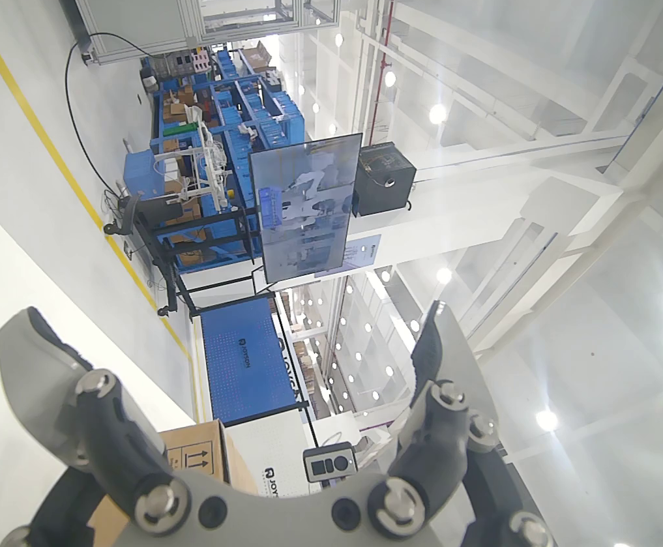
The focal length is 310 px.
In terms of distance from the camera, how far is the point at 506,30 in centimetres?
419.5

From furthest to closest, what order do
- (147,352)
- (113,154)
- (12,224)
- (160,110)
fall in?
(160,110), (113,154), (147,352), (12,224)

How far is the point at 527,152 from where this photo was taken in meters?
4.313

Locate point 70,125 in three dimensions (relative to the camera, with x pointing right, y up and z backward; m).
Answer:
(-1.602, 0.934, -1.708)

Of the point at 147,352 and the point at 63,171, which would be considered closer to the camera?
the point at 63,171

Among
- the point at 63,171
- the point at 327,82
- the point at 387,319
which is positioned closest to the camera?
the point at 63,171

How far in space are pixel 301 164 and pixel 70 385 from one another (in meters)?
2.355

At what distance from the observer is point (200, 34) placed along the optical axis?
2.375m

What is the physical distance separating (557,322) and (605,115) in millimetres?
2867

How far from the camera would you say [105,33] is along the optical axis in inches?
82.20

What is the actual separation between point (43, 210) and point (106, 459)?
5.776ft

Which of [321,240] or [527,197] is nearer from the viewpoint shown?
[321,240]

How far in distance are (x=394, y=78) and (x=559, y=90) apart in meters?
2.124

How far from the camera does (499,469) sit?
0.077 meters

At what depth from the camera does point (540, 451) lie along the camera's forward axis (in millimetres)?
4922

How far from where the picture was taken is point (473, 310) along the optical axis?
5.428 meters

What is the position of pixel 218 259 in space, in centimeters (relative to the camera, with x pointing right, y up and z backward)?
(-123.9, 15.6, -333.0)

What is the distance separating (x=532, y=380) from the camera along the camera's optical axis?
17.100ft

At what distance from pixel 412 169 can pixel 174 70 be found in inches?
141.73

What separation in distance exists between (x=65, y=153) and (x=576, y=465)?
6697mm

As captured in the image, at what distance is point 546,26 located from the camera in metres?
3.938

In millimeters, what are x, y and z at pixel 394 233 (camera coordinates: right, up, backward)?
(741, 473, -3942)

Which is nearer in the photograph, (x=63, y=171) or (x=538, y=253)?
(x=63, y=171)
